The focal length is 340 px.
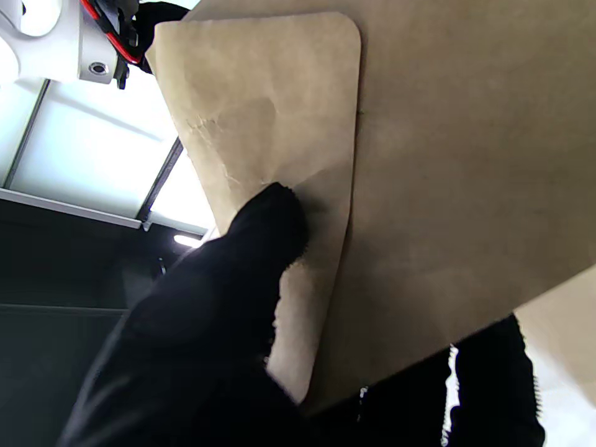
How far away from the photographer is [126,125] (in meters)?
2.989

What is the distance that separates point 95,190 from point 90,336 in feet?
4.421

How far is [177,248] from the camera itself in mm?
3739

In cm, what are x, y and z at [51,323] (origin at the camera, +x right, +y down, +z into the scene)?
(-169.5, 69.0, 240.9)

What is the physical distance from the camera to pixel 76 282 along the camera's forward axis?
285.0cm

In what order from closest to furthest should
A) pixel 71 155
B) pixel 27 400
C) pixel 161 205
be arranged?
pixel 27 400 < pixel 71 155 < pixel 161 205

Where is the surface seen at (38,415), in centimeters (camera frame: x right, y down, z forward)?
(-152.4, 113.3, 203.7)

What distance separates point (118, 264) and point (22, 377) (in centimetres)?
122.8

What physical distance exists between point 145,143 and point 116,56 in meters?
3.177

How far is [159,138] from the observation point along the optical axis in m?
3.142

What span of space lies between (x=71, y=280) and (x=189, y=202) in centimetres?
123.0

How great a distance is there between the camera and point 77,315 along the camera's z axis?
255.1cm

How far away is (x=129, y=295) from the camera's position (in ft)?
10.088

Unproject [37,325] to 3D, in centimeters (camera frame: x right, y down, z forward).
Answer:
(-174.6, 68.8, 234.7)

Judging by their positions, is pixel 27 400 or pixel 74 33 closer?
pixel 74 33

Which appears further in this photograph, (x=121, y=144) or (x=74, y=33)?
(x=121, y=144)

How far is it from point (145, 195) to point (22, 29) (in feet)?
11.231

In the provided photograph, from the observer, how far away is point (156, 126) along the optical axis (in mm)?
3076

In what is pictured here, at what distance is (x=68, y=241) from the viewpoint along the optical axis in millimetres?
3026

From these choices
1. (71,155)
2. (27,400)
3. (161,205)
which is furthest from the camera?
(161,205)

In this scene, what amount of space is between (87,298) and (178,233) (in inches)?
48.07

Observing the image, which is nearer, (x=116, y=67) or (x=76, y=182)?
(x=116, y=67)

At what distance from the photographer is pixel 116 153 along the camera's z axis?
3.087 meters
